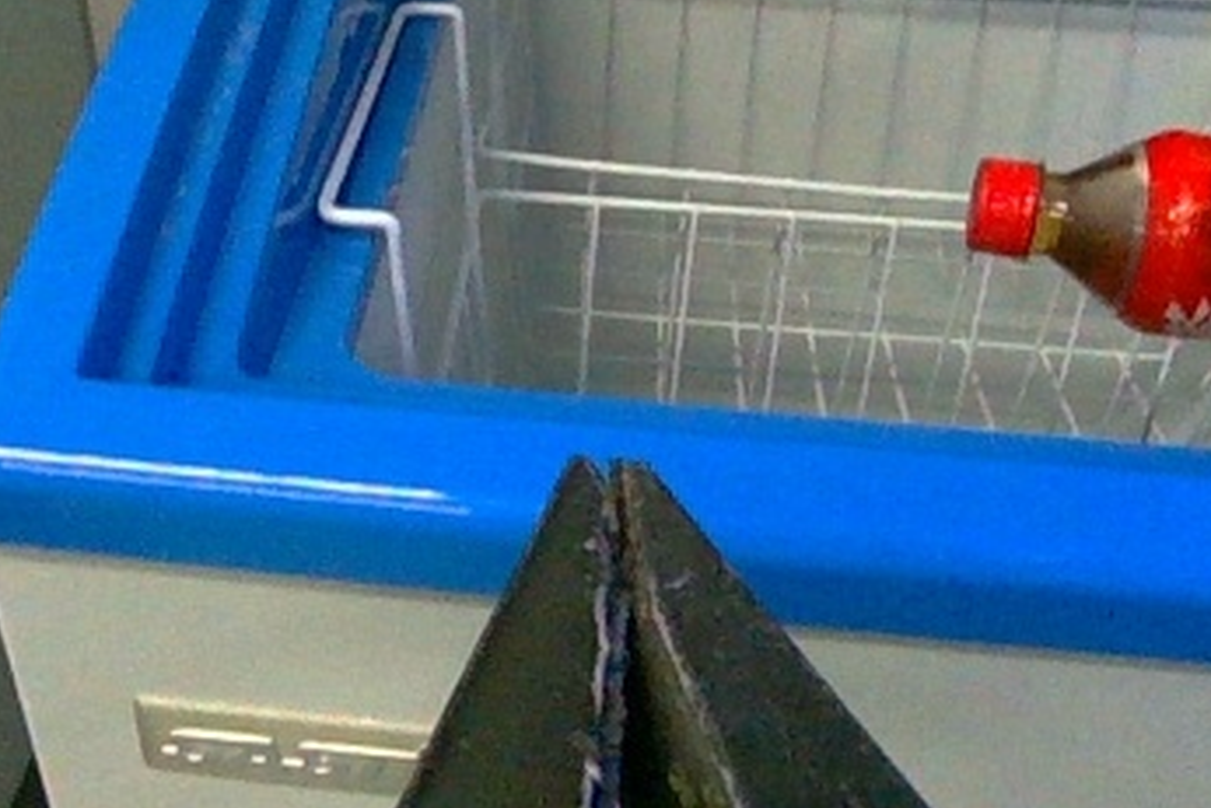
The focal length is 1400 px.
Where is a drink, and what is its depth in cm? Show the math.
Pixel: (1135, 232)
Edge pixels: (1141, 141), (1141, 330)
Apparent size = 330 - 141 = 189 px
Actual size: about 4.9 cm
Distance from the camera = focal length * actual size / apparent size = 1400 * 4.9 / 189 = 36.3 cm
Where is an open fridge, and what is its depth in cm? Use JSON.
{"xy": [411, 480], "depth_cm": 25.7}
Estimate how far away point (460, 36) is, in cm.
48.3
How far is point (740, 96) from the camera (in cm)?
79.2
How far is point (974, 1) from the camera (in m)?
0.745
